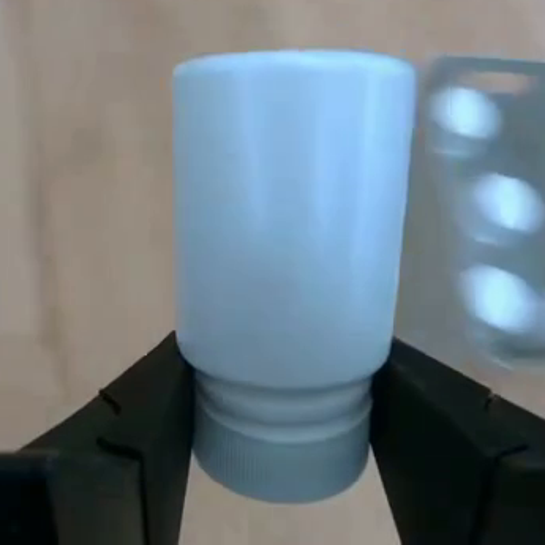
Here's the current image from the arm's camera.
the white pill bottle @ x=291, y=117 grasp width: 4 cm
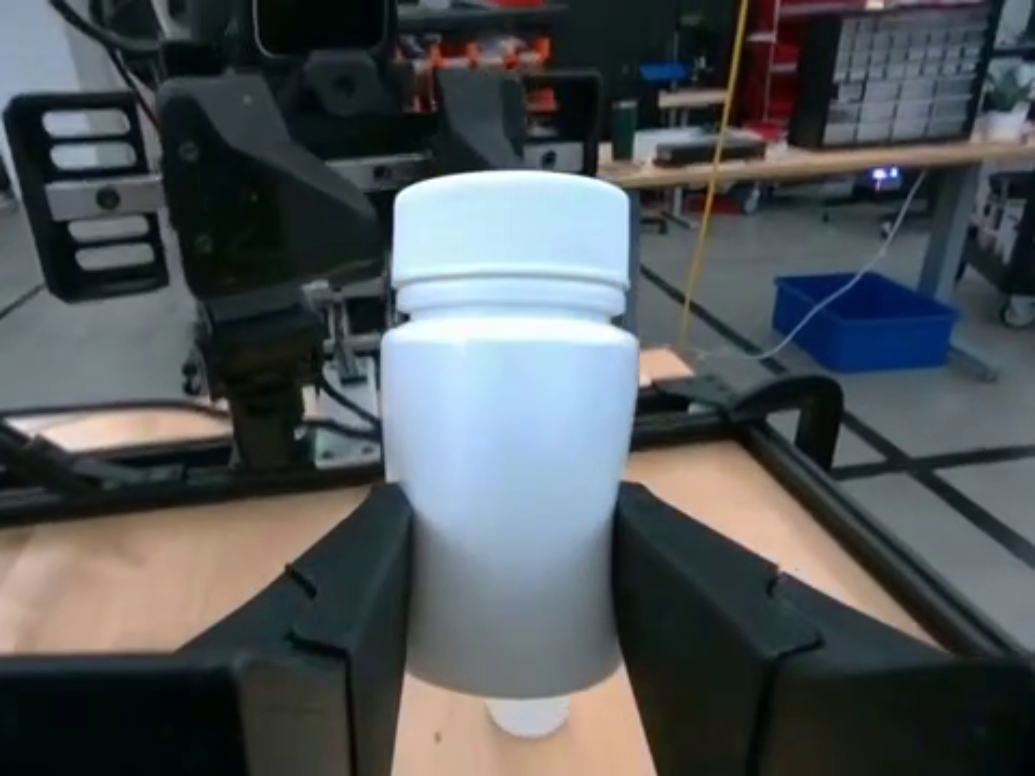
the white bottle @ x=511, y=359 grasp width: 3 cm
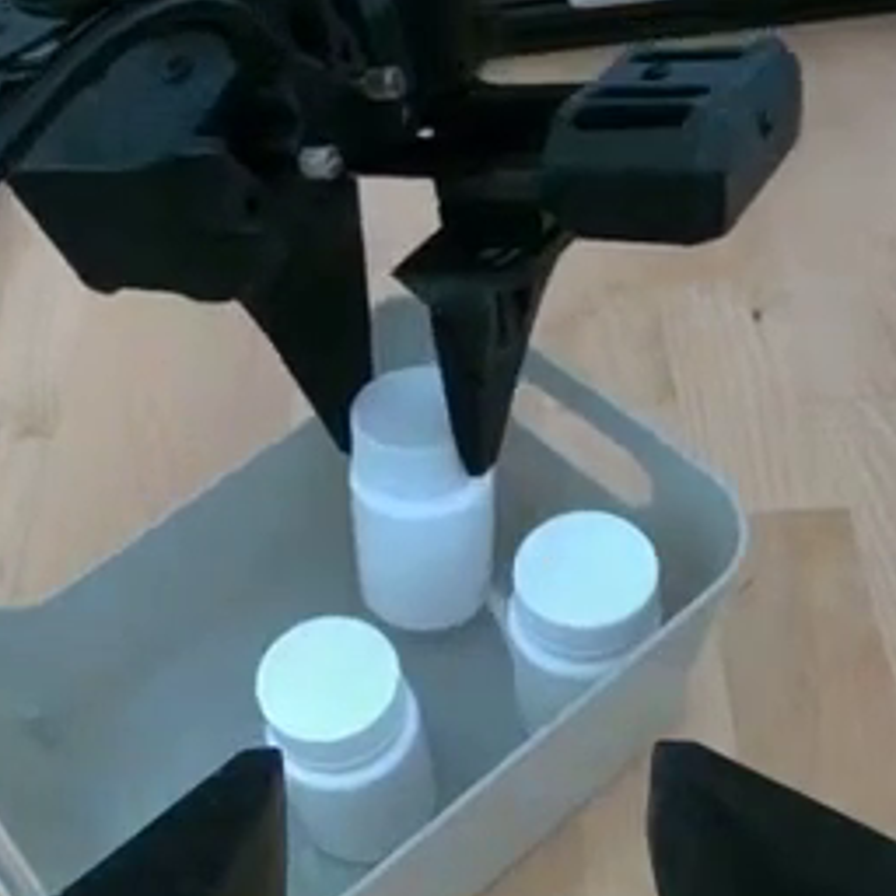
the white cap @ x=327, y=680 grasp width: 3 cm
